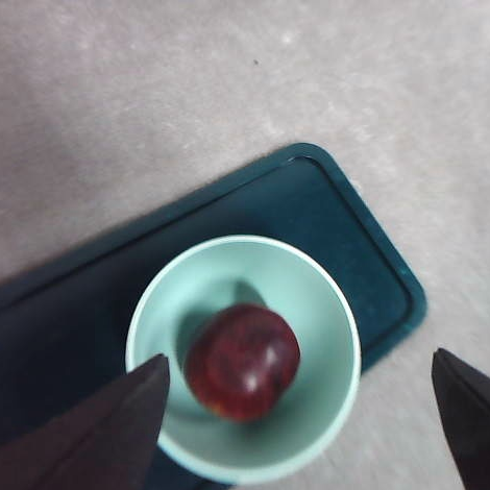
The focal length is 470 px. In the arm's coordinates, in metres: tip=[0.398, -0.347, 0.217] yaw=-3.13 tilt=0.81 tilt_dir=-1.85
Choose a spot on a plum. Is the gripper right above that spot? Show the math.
Plum: at (244, 362)
Where the gripper would land: (229, 411)
Gap right in the image: about 0.004 m
Gap up in the image: about 0.023 m
Image right, in the arm's axes = (cos(yaw), sin(yaw)) = (cos(-3.13), sin(-3.13)) = (-1.000, -0.012)
Image up, in the arm's axes = (-sin(yaw), cos(yaw)) = (0.012, -1.000)
Move = gap right * image right + gap up * image up = 0.004 * (-1.000, -0.012) + 0.023 * (0.012, -1.000) = (-0.004, -0.023) m
Goal = tip + move = (0.398, -0.347) + (-0.004, -0.023) = (0.394, -0.370) m
Length of the move = sqrt((-0.004)^2 + (-0.023)^2) = 0.023 m
Lined up (within 0.02 m)? 0.023 >= 0.02, so no
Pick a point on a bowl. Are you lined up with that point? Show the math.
Bowl: at (341, 313)
Where the gripper would land: (229, 411)
Gap right in the image: about 0.061 m
Gap up in the image: about 0.053 m
Image right, in the arm's axes = (cos(yaw), sin(yaw)) = (cos(-3.13), sin(-3.13)) = (-1.000, -0.012)
Image up, in the arm's axes = (-sin(yaw), cos(yaw)) = (0.012, -1.000)
Move = gap right * image right + gap up * image up = 0.061 * (-1.000, -0.012) + 0.053 * (0.012, -1.000) = (-0.060, -0.054) m
Goal = tip + move = (0.398, -0.347) + (-0.060, -0.054) = (0.338, -0.401) m
Length of the move = sqrt((-0.060)^2 + (-0.054)^2) = 0.081 m
Lined up (within 0.02 m)? 0.081 >= 0.02, so no
